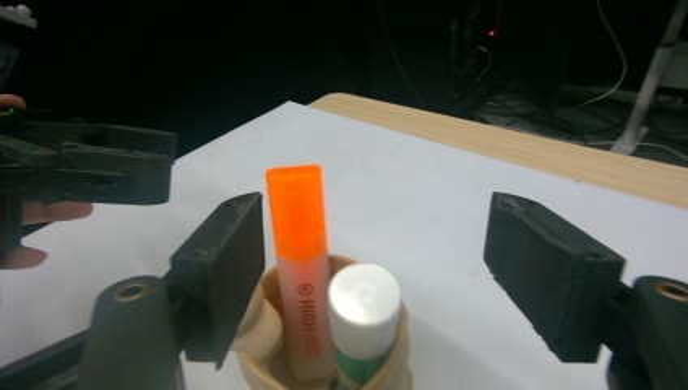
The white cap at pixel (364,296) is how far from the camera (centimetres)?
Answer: Approx. 11.9 cm
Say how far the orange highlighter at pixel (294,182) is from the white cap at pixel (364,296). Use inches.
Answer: Approx. 2.2 in
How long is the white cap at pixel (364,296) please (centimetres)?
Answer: Approx. 3.3 cm
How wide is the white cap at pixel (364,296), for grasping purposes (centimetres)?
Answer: Approx. 2.3 cm
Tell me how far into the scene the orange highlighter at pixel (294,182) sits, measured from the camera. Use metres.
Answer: Approx. 0.147 m
